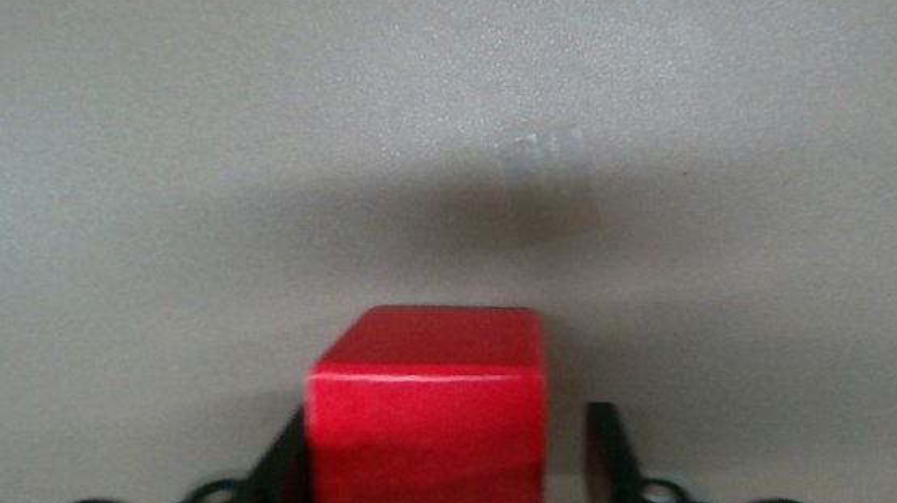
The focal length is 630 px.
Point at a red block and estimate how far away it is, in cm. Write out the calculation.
Pixel: (425, 401)
Endpoints: (310, 441), (544, 441)
Size in the image = 544 - 310 = 234 px
Physical size ≈ 4.9 cm
Distance from the camera = focal length · physical size / size in the image = 630 · 4.9 / 234 = 13.2 cm
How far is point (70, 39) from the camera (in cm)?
17.2
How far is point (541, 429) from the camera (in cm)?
13.0
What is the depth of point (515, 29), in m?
0.17
